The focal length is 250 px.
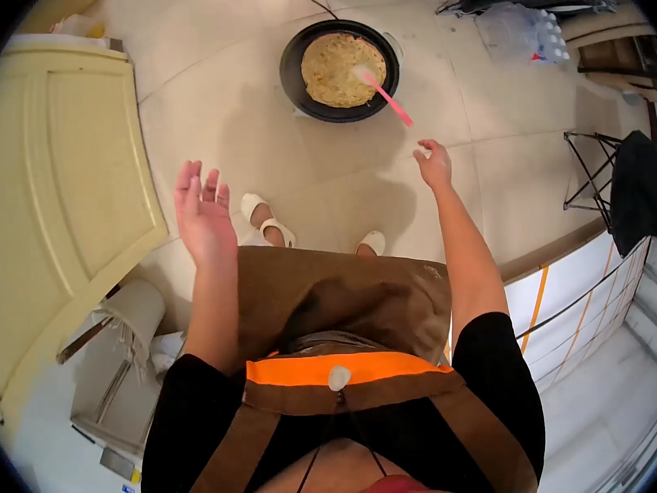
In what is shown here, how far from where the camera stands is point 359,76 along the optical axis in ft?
2.105

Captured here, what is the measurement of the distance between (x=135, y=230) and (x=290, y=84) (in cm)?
67.3

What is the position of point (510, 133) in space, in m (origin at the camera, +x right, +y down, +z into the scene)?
(0.735, -0.462, 0.756)

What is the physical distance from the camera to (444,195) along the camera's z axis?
0.417m

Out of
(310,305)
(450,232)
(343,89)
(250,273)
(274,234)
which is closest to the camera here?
(450,232)

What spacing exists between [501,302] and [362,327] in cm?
28.1

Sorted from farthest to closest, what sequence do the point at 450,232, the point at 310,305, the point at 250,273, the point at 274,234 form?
the point at 274,234 → the point at 250,273 → the point at 310,305 → the point at 450,232

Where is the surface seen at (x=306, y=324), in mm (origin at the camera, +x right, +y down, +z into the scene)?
(-44, 154, 480)

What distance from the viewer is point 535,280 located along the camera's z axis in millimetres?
879

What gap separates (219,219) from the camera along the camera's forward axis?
0.972 ft

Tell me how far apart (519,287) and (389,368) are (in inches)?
39.17

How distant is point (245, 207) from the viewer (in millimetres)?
840

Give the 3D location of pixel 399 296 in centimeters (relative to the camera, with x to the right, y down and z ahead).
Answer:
(14.6, 10.4, 50.1)

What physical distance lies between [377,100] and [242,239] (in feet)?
1.911

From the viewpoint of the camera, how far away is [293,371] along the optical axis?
25.6cm

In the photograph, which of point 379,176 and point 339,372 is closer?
point 339,372

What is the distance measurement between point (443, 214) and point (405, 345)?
10.62 inches

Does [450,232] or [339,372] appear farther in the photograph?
[450,232]

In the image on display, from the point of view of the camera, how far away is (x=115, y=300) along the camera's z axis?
2.535 ft

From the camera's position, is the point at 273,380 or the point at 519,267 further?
the point at 519,267

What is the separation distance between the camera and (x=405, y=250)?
933mm

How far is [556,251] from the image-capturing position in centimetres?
71.3

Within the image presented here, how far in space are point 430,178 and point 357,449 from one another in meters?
0.445
